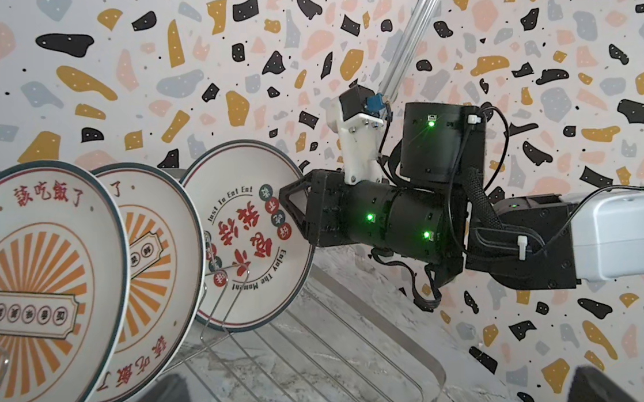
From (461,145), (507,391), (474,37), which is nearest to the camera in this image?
(461,145)

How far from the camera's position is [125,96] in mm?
541

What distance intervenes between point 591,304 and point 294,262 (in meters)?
0.541

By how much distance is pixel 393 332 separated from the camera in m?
0.420

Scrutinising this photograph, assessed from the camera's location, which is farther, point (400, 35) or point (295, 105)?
point (400, 35)

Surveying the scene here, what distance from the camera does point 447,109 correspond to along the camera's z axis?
0.938 ft

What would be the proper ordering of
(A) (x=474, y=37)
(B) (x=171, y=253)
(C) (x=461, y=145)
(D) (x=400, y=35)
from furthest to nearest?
1. (D) (x=400, y=35)
2. (A) (x=474, y=37)
3. (B) (x=171, y=253)
4. (C) (x=461, y=145)

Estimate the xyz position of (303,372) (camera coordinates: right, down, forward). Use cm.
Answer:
(-1.7, 18.9, 48.0)

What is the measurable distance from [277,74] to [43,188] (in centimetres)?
42.6

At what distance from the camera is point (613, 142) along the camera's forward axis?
1.996 feet

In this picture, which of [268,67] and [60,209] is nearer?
[60,209]

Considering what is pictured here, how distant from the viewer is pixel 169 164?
2.068 ft

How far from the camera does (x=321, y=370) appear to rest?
481 millimetres

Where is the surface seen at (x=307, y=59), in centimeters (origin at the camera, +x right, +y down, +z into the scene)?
(-2.2, -23.8, 69.4)

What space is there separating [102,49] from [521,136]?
683mm

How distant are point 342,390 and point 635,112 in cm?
63.3

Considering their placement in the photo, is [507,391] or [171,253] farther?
[507,391]

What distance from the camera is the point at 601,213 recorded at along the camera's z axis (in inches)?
9.78

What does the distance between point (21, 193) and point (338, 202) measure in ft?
0.780

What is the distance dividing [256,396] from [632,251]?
0.361 metres

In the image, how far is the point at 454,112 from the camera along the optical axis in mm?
285

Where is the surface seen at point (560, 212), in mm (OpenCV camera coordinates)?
(174, 9, 258)

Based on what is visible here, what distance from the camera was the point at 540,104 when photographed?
680mm
